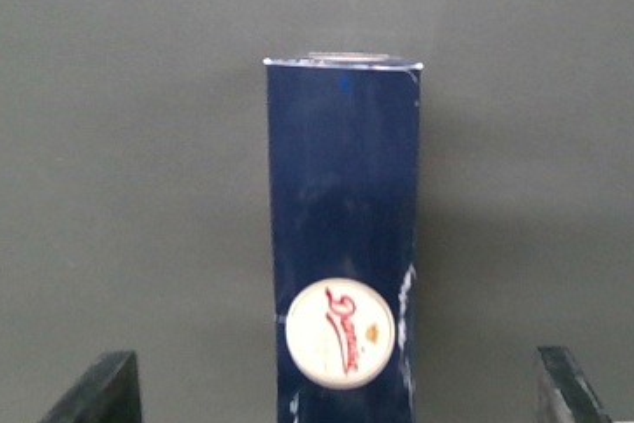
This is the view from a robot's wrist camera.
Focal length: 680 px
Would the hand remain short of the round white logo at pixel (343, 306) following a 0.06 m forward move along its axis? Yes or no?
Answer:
no
